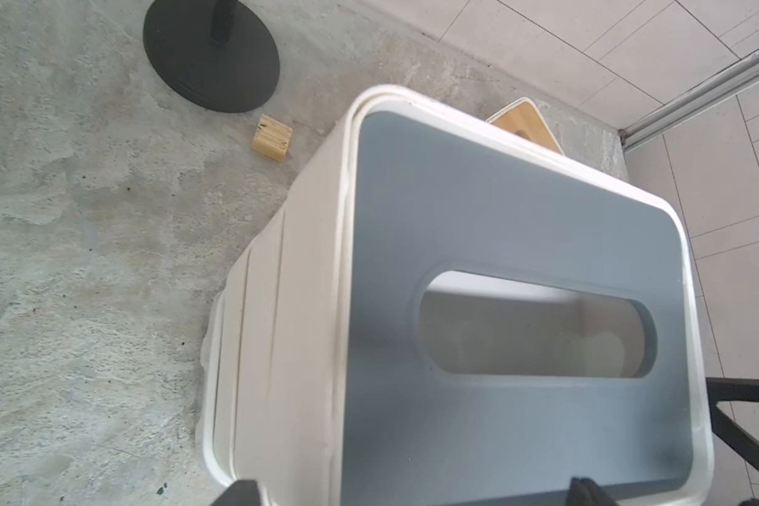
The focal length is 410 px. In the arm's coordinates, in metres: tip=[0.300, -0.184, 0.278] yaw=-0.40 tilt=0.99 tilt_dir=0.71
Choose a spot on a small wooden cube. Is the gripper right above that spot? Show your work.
Small wooden cube: pixel (271, 139)
Spot straight below the gripper: (388, 485)
Gap right in the image ≈ 0.005 m (as if seen from straight overhead; perspective puts the point's pixel left of the landing spot)
Gap up in the image ≈ 0.242 m
Image right, in the arm's axes = (cos(yaw), sin(yaw)) = (cos(-0.40), sin(-0.40)) = (0.921, -0.389)
Image up, in the arm's axes = (-sin(yaw), cos(yaw)) = (0.389, 0.921)
Move = gap right × image right + gap up × image up = 0.005 × (0.921, -0.389) + 0.242 × (0.389, 0.921) = (0.099, 0.221) m
New position = tip + move = (0.300, -0.184) + (0.099, 0.221) = (0.399, 0.037) m
Distance to move = √(0.099² + 0.221²) = 0.242 m
Lined up (within 0.02 m)? 0.242 ≥ 0.02, so no
